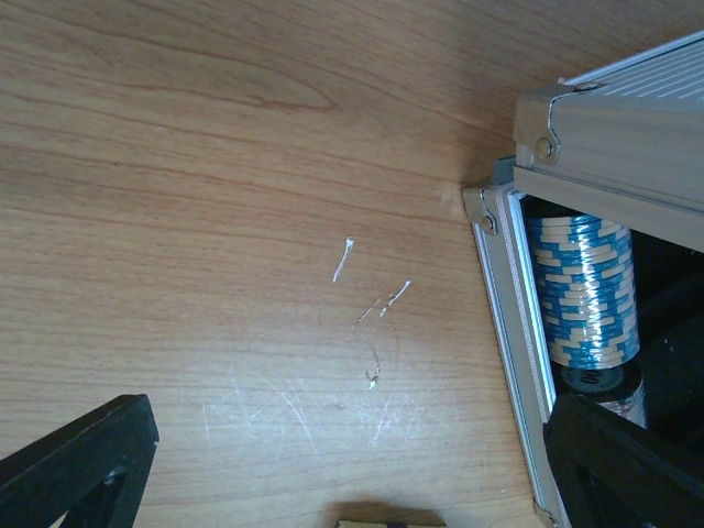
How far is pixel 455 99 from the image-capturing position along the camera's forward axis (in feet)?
0.57

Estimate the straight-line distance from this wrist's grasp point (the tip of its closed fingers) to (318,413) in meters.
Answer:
0.10

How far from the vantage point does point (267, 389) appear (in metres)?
0.18

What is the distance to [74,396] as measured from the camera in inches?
6.00

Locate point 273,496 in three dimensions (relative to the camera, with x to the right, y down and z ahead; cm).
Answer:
(-3.3, 10.2, 18.9)

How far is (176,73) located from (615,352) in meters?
0.20

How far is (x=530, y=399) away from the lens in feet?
0.65

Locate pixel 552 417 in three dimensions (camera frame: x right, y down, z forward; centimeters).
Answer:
(4.5, 3.3, 9.3)

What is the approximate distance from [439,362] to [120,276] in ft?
0.46

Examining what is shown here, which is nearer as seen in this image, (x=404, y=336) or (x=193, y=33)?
(x=193, y=33)

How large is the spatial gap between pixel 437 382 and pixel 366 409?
36mm

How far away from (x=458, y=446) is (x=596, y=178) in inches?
5.97

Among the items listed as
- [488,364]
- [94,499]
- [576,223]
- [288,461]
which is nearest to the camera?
[94,499]

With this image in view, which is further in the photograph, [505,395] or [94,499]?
[505,395]

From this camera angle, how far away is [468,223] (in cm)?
18.8

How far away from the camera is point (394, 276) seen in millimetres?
182

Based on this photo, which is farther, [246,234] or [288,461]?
[288,461]

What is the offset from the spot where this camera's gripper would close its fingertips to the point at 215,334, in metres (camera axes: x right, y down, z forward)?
(-0.051, -0.008, 0.069)

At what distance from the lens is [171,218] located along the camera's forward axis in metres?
0.15

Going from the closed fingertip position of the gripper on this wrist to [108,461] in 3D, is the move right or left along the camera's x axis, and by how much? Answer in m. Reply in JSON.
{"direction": "left", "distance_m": 0.045}

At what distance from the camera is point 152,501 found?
17.1 cm

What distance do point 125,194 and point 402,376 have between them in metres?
0.13

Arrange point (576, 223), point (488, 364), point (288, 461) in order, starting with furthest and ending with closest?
point (488, 364)
point (288, 461)
point (576, 223)

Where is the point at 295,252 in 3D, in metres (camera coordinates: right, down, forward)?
(-0.020, -0.005, 0.166)

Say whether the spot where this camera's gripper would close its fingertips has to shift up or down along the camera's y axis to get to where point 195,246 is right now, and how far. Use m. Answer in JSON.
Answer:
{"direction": "up", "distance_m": 0.041}

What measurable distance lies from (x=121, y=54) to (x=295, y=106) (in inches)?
2.23

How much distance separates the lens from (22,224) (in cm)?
13.5
